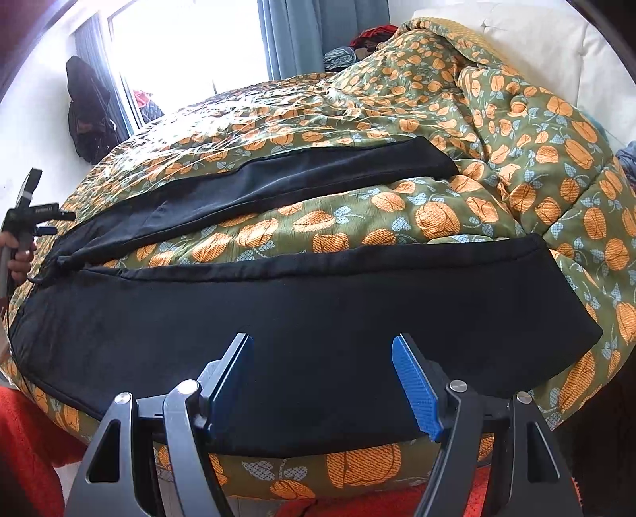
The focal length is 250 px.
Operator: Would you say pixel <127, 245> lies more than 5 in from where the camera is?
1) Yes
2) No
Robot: 1
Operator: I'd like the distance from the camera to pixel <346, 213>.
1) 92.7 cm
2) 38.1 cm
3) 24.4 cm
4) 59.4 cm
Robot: 3
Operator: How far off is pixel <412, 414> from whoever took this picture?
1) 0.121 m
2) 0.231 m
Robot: 1
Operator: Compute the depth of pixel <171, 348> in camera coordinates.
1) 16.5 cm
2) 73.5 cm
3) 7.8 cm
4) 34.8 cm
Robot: 1
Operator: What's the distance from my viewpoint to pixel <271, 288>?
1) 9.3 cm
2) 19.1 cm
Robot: 2
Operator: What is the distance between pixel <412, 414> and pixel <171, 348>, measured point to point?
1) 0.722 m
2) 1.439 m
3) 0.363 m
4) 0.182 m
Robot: 4
